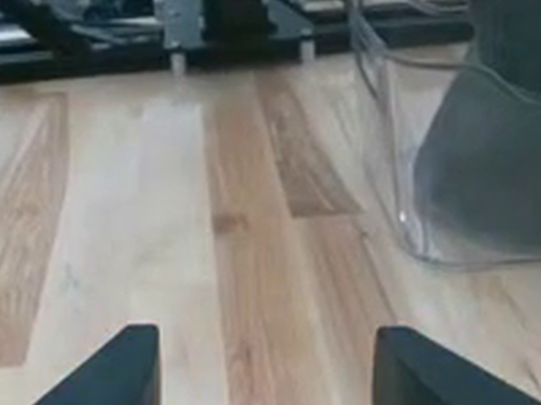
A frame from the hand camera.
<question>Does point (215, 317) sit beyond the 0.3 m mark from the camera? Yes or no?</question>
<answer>Yes.</answer>
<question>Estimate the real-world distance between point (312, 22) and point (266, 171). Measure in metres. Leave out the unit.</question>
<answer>0.264</answer>
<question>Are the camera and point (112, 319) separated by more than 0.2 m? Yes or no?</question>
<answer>Yes.</answer>
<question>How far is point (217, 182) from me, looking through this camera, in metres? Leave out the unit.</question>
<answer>0.537</answer>
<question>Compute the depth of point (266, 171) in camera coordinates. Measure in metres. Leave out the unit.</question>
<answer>0.546</answer>
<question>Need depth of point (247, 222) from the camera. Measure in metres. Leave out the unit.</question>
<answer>0.488</answer>
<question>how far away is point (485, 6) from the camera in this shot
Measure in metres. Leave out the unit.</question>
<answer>0.407</answer>
